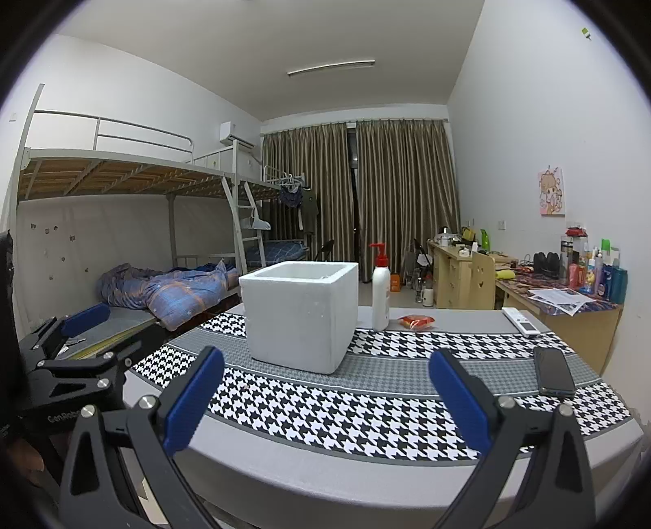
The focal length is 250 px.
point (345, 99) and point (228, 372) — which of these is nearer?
point (228, 372)

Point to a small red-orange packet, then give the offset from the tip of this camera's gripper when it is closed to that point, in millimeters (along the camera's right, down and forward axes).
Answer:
(416, 320), offset (202, 61, 403)

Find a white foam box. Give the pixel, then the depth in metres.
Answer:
[300,315], 0.372 metres

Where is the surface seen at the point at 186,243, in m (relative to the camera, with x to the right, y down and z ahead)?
(-1.646, -0.400, 2.594)

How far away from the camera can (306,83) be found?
107.93 inches

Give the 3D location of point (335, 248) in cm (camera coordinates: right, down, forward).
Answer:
(14.4, -46.1, 400.0)

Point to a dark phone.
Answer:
(553, 371)

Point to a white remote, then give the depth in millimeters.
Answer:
[521,322], 464 millimeters

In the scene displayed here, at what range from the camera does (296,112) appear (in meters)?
3.69

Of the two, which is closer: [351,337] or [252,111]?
[351,337]

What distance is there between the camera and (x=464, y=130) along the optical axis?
98.45 inches

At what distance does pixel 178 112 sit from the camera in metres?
2.11

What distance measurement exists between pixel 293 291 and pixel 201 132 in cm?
333.7

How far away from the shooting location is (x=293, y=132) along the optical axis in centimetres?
379.3

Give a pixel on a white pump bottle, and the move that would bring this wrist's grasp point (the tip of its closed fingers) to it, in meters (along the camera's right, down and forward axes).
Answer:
(381, 288), offset (0.115, -0.014, 0.393)

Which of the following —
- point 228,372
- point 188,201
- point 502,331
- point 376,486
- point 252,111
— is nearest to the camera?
point 376,486

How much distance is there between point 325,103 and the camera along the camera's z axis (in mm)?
3385

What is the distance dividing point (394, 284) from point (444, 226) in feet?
4.08

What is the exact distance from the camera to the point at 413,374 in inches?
14.52

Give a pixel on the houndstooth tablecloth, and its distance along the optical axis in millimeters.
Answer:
(366, 403), 310 millimeters

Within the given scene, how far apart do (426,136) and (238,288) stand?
351.7 centimetres

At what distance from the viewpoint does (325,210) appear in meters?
3.93

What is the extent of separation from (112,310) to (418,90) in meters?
4.51
